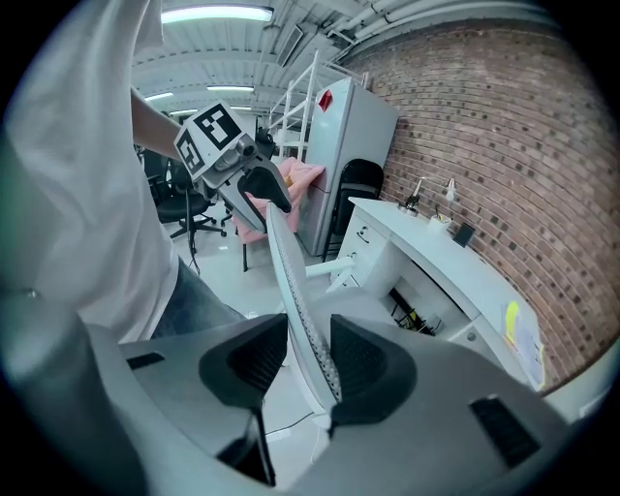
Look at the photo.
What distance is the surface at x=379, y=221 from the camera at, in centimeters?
67.3 centimeters

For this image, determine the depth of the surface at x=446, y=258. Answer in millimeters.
483 millimeters

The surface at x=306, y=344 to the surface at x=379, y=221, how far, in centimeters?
69.7 centimeters

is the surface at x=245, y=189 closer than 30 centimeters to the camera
yes

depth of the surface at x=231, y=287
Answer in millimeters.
1051 millimeters

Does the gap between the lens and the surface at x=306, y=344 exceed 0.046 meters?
yes

